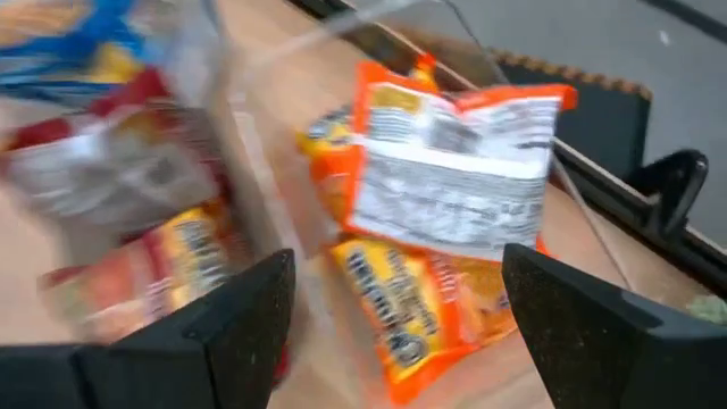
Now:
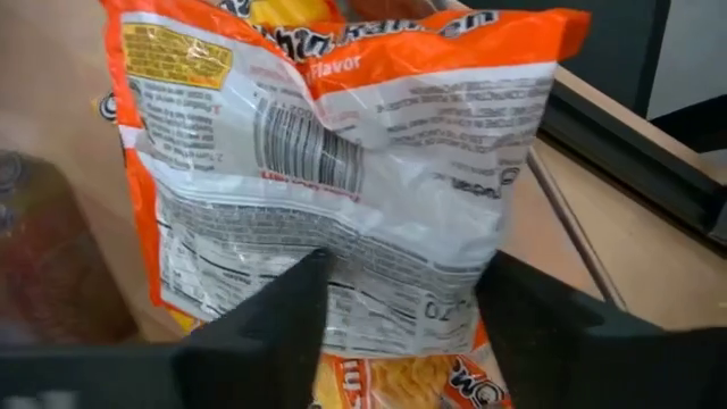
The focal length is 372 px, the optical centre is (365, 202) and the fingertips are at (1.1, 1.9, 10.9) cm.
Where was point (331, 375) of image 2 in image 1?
[433, 285]
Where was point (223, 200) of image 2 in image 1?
[409, 158]
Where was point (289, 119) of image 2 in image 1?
[446, 126]
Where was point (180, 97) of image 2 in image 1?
[399, 113]
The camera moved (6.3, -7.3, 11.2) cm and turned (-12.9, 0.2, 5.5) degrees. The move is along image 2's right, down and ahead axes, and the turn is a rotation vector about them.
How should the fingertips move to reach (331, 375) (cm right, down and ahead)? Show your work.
In image 1: (433, 285)
Lens distortion: small
Corrected for the turn = (433, 285) rotated by (12.9, -0.2, -5.5) degrees = (434, 193)
Parallax in y = 193 − 375 = -182 px
Pixels from centre = 193 − 202 = -9 px
Depth = (focal length × move down − pixels from centre × move ahead) / parallax = (372 × (-7.3) − (-9) × 11.2) / (-182) = (-2715.6 − (-100.8)) / (-182) = -2614.8 / (-182) = 14.4 cm
Right of the camera = (x − centre x) × depth / focal length = (331 − 365) × 14.4 / 372 = -1.3 cm
Down from the camera = (y − centre y) × depth / focal length = (375 − 202) × 14.4 / 372 = 6.7 cm
Offset = (right, down, depth) − fingertips = (-1.3, 6.7, 14.4) − (1.1, 1.9, 10.9) = (-2.4, 4.8, 3.5) cm
Between the fingers? no
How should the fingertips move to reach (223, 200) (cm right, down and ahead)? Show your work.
In image 1: (409, 158)
Lens distortion: small
Corrected for the turn = (409, 158) rotated by (12.9, -0.2, -5.5) degrees = (401, 65)
Parallax in x = 401 − 223 = 178 px
Pixels from centre = 401 − 365 = 36 px
Depth = (focal length × move right − pixels from centre × move ahead) / parallax = (372 × 6.3 − 36 × 11.2) / 178 = (2343.6 − 403.2) / 178 = 1940.4 / 178 = 10.9 cm
Right of the camera = (x − centre x) × depth / focal length = (223 − 365) × 10.9 / 372 = -4.2 cm
Down from the camera = (y − centre y) × depth / focal length = (200 − 202) × 10.9 / 372 = -0.1 cm
Offset = (right, down, depth) − fingertips = (-4.2, -0.1, 10.9) − (1.1, 1.9, 10.9) = (-5.3, -2.0, 0.0) cm
Between the fingers? no
